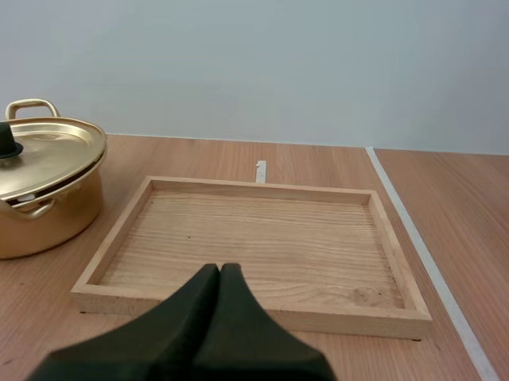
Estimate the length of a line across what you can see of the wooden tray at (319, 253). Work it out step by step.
Physical size ≈ 25.8 cm
Edge pixels: (102, 244), (408, 265)
Size in the image = √((408 − 102)² + (265 − 244)²) = 307 px
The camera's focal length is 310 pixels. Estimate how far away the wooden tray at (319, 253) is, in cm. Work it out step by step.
Depth = focal length × physical size ÷ size in the image = 310 × 25.8 ÷ 307 = 26.1 cm
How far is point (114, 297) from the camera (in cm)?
22.3
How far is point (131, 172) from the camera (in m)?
0.398
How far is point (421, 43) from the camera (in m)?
0.386
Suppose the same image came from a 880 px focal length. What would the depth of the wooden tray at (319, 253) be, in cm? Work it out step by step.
Depth = focal length × physical size ÷ size in the image = 880 × 25.8 ÷ 307 = 74.0 cm
